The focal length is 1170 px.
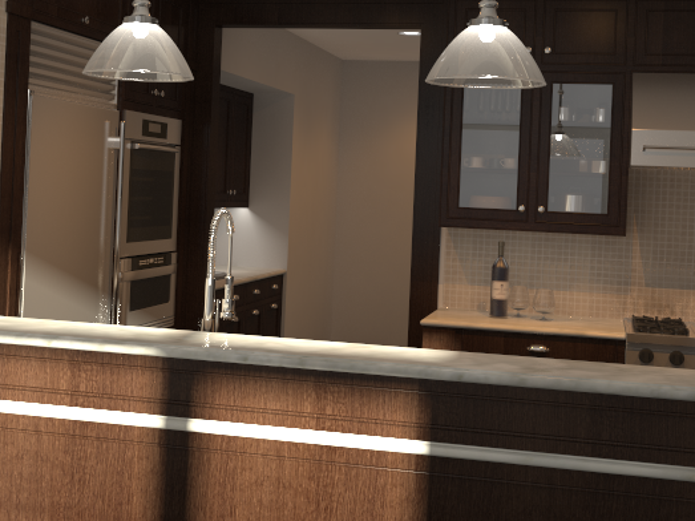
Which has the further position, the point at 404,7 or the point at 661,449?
the point at 404,7

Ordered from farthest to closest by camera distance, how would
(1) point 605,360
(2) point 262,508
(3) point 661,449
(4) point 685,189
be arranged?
(4) point 685,189, (1) point 605,360, (2) point 262,508, (3) point 661,449

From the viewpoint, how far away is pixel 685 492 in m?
2.78

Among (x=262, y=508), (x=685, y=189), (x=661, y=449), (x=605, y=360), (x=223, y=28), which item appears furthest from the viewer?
(x=223, y=28)

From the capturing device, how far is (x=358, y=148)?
9.86 metres

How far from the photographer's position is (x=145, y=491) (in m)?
3.07

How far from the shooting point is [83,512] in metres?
3.11

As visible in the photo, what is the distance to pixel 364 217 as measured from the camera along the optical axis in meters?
9.88

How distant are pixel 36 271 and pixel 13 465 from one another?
170 cm

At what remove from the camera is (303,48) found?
8533 millimetres

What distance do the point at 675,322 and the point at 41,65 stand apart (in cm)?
321

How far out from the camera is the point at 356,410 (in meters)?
2.94

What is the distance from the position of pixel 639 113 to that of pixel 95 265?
2.60 meters

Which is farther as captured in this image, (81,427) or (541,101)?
(541,101)

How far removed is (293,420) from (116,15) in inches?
118

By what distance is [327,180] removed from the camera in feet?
31.3

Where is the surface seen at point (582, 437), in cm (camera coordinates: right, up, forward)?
(55, -42, 283)

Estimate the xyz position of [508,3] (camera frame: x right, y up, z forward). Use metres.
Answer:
(0.79, 1.27, 5.76)

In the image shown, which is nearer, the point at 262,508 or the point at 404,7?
the point at 262,508

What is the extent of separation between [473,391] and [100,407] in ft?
3.20

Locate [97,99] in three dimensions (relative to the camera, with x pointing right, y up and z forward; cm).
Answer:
(-114, 73, 527)

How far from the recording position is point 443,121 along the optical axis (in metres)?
5.86

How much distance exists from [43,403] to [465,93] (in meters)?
3.29
